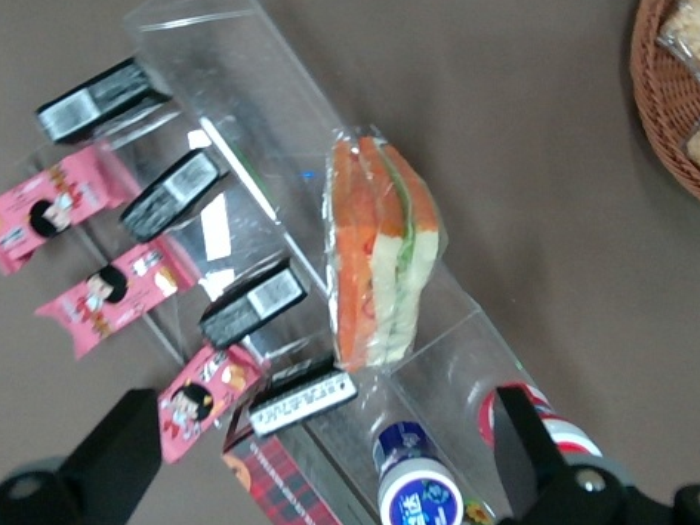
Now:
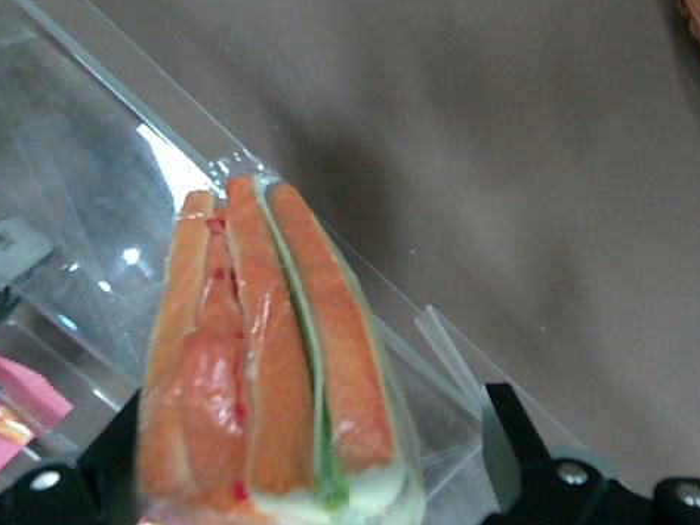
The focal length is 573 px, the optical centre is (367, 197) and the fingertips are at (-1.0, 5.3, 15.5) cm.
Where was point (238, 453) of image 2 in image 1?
[376, 222]
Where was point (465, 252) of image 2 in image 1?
[469, 234]
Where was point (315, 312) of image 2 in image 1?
[408, 188]
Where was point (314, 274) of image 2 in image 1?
[407, 177]
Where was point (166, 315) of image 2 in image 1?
[337, 182]
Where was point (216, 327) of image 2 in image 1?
[362, 189]
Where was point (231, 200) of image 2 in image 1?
[362, 146]
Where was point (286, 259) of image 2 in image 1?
[394, 170]
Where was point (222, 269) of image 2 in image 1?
[359, 172]
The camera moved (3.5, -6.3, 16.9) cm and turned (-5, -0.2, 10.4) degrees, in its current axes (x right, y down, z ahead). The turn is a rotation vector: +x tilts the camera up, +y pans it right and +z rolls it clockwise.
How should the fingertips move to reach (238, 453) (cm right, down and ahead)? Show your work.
In image 1: (376, 222)
Lens distortion: small
Without the rotation = (376, 222) rotated by (5, 0.2, -10.4) degrees = (378, 170)
Disparity in y = 170 - 453 = -283 px
Pixels from centre = 170 - 197 = -27 px
Depth = (focal length * move down - pixels from centre * move ahead) / disparity = (573 * (-6.3) - (-27) * 16.9) / (-283) = (-3609.9 - (-456.3)) / (-283) = -3153.6 / (-283) = 11.1 cm
Right of the camera = (x - centre x) * depth / focal length = (238 - 367) * 11.1 / 573 = -2.5 cm
Down from the camera = (y - centre y) * depth / focal length = (453 - 197) * 11.1 / 573 = 5.0 cm
From the fingertips = (right, down, depth) - fingertips = (-2.5, 5.0, 11.1) - (-1.0, 5.3, 15.5) = (-1.5, -0.3, -4.4) cm
Between the fingers? maybe
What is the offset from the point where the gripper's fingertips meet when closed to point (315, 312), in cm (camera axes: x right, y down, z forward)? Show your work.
In image 1: (408, 188)
Lens distortion: small
Without the rotation = (408, 188) rotated by (5, 0.2, -10.4) degrees = (403, 131)
Disparity in y = 131 - 312 = -181 px
Pixels from centre = 131 - 197 = -66 px
Depth = (focal length * move down - pixels from centre * move ahead) / disparity = (573 * (-6.3) - (-66) * 16.9) / (-181) = (-3609.9 - (-1115.4)) / (-181) = -2494.5 / (-181) = 13.8 cm
Right of the camera = (x - centre x) * depth / focal length = (315 - 367) * 13.8 / 573 = -1.3 cm
Down from the camera = (y - centre y) * depth / focal length = (312 - 197) * 13.8 / 573 = 2.8 cm
From the fingertips = (right, down, depth) - fingertips = (-1.3, 2.8, 13.8) - (-1.0, 5.3, 15.5) = (-0.3, -2.5, -1.7) cm
Between the fingers? no
